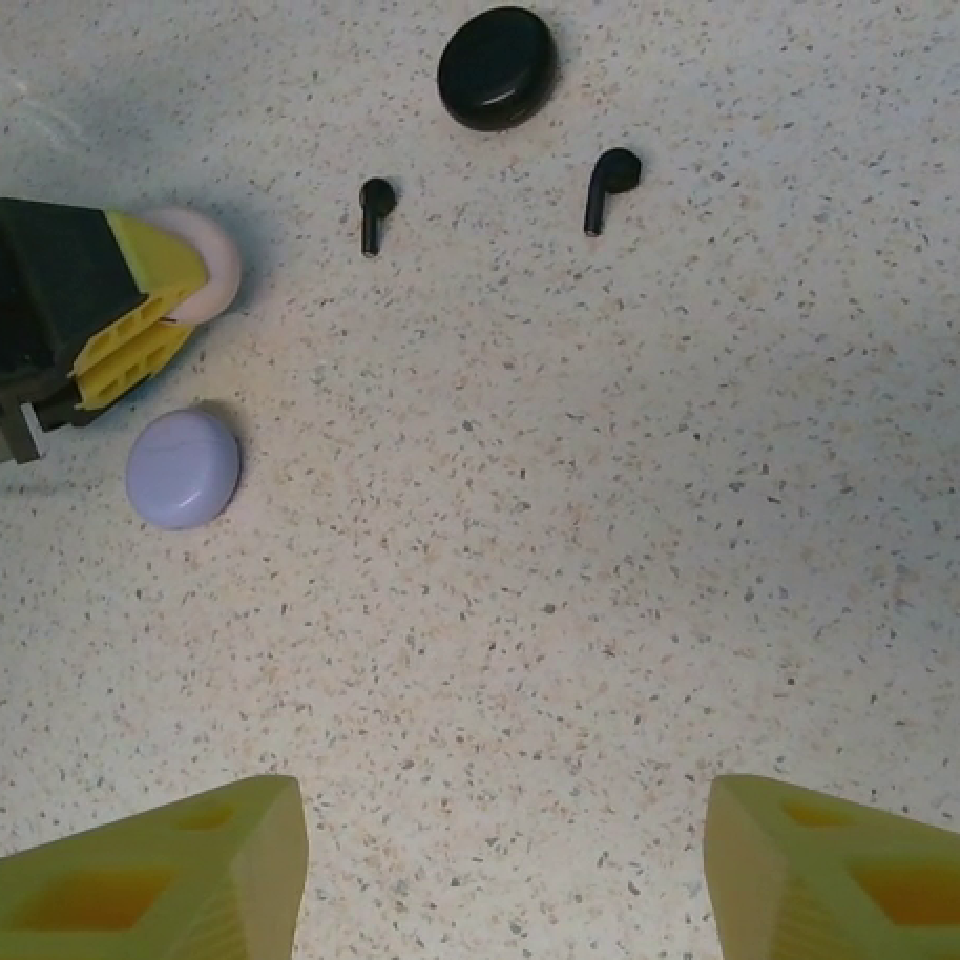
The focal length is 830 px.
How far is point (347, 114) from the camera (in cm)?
36.2
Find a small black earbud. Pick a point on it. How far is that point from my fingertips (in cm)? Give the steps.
Where the fingertips would meet: pixel (504, 818), depth ~ 9.3 cm
Small black earbud: pixel (618, 169), depth ~ 29.2 cm
Ahead = object depth - fingertip depth = 29.2 - 9.3 = 19.9 cm
Right of the fingertips ~ 4.3 cm
Down from the fingertips ~ -15.7 cm
Straight-line distance = sqrt(ahead**2 + right**2 + down**2) = sqrt(19.9**2 + 4.3**2 + (-15.7)**2) = 25.7 cm
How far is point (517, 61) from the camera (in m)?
0.31
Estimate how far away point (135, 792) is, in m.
0.31
